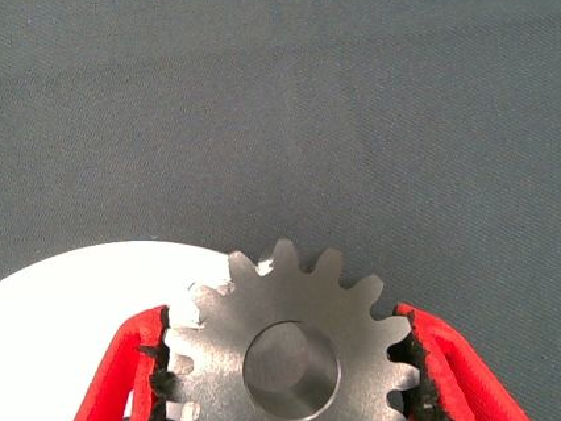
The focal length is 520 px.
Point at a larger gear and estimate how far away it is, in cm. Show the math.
Pixel: (300, 416)
Edges: (174, 390), (393, 362)
Apparent span = √((393 - 174)² + (390 - 362)²) = 221 px
Actual span ≈ 3.4 cm
Distance = focal length · actual span / apparent span = 520 · 3.4 / 221 = 8.0 cm
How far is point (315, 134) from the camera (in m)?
0.154
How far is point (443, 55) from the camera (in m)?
0.163
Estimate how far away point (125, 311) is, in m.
0.131
